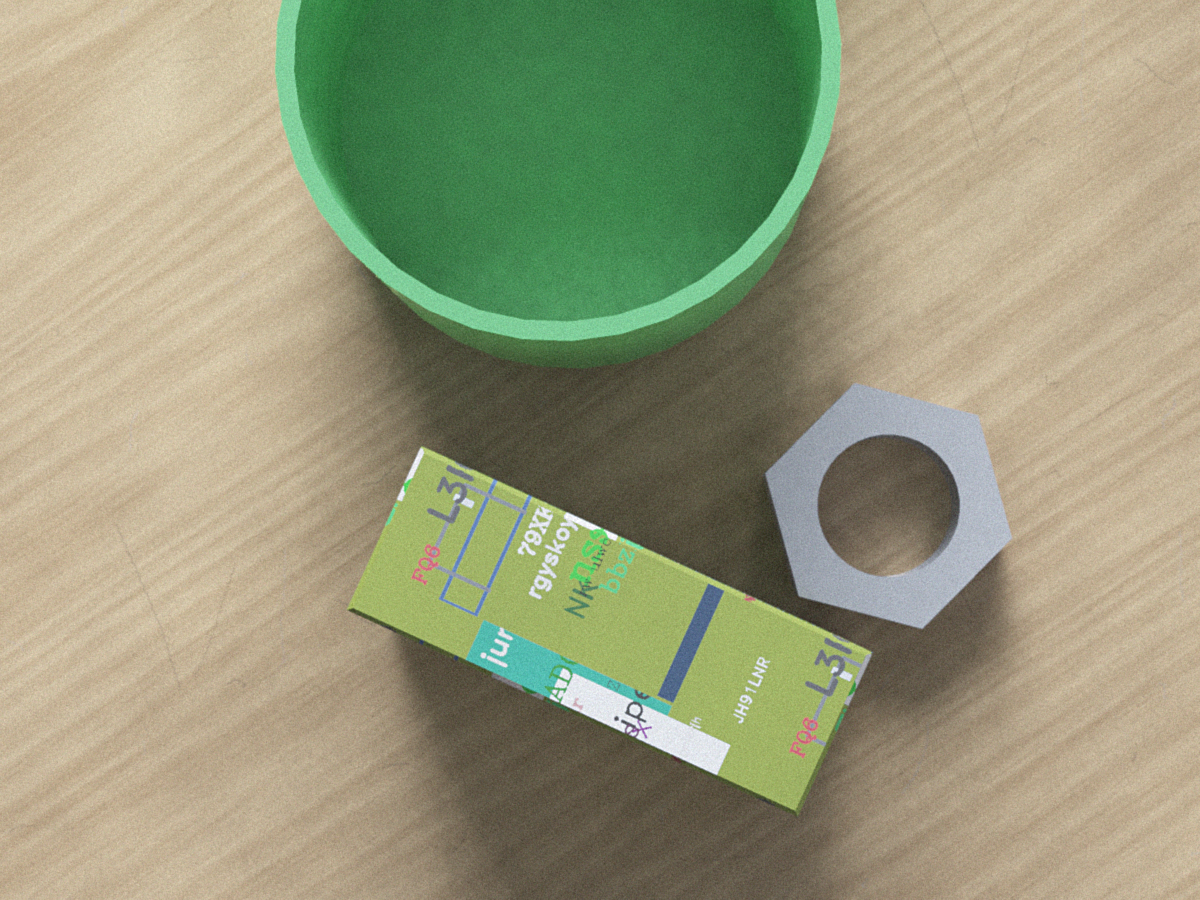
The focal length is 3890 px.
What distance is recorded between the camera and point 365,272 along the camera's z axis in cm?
70.1

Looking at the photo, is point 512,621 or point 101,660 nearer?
point 512,621

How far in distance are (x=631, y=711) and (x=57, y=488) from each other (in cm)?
14.0

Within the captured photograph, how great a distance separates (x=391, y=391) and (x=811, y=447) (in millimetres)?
78

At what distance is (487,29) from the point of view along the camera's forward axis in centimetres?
69.8

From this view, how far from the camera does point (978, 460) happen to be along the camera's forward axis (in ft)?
2.22

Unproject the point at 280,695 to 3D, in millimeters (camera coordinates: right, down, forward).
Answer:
(-57, 44, 699)

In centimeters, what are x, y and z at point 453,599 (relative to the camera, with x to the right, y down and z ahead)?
(-2.3, 2.4, 61.4)

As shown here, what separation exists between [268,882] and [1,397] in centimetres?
10.0

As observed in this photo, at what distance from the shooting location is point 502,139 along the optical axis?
0.70m

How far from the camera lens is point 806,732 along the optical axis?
61.2 cm

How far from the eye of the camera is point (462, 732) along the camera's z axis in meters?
0.70

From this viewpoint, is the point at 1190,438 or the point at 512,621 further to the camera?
the point at 1190,438

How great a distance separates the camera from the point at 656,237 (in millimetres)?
696

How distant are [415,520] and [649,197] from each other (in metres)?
0.11

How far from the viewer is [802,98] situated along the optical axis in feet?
2.25
